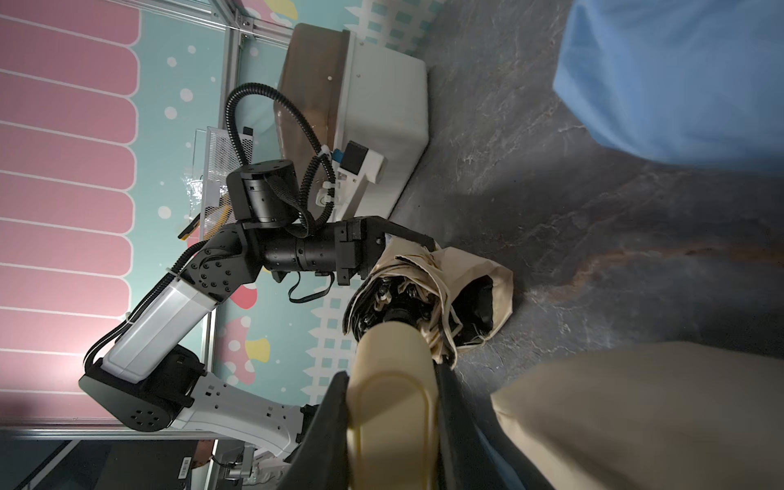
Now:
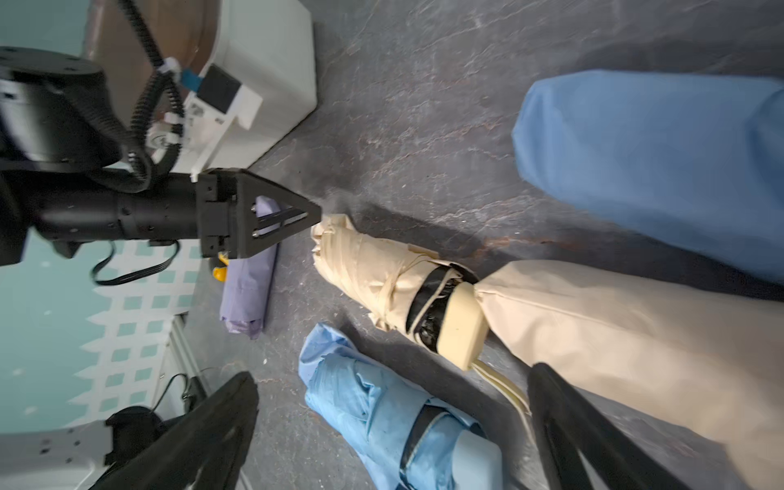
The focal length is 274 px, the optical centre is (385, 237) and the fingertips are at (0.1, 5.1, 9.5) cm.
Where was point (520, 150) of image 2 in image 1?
[580, 108]
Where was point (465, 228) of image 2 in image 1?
[560, 242]
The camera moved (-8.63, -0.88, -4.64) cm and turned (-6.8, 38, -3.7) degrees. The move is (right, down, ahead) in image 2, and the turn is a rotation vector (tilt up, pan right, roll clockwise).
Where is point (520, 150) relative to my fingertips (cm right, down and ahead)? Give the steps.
Same point in image 1: (580, 108)
Lens distortion: small
Without the rotation = (580, 108) rotated by (6.8, -38, 3.7) degrees = (384, 102)
Disparity in x = 384 - 520 = -136 px
Pixels from centre = 384 - 385 = -1 px
Depth = (focal length * move right - pixels from centre * move ahead) / disparity = (274 * (-8.63) - (-1) * (-4.64)) / (-136) = (-2364.62 - 4.64) / (-136) = -2369.26 / (-136) = 17.4 cm
Right of the camera: about 8.6 cm
Down from the camera: about -5.2 cm
From the fingertips = (right, down, depth) - fingertips = (8.6, -5.2, 17.4) - (0.1, 5.1, 9.5) = (8.5, -10.3, 7.9) cm
If I closed now, would that point be between the fingertips? no
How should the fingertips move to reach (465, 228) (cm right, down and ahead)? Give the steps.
Same point in image 1: (560, 242)
Lens distortion: small
Without the rotation = (560, 242) rotated by (6.8, -38, 3.7) degrees = (359, 214)
Disparity in x = 359 - 465 = -106 px
Pixels from centre = 359 - 385 = -26 px
Depth = (focal length * move right - pixels from centre * move ahead) / disparity = (274 * (-8.63) - (-26) * (-4.64)) / (-106) = (-2364.62 - 120.64) / (-106) = -2485.26 / (-106) = 23.4 cm
Right of the camera = (x - centre x) * depth / focal length = (465 - 385) * 23.4 / 274 = 6.8 cm
Down from the camera = (y - centre y) * depth / focal length = (228 - 237) * 23.4 / 274 = -0.8 cm
From the fingertips = (right, down, depth) - fingertips = (6.8, -0.8, 23.4) - (0.1, 5.1, 9.5) = (6.7, -5.9, 13.9) cm
If I closed now, would that point be between the fingertips? no
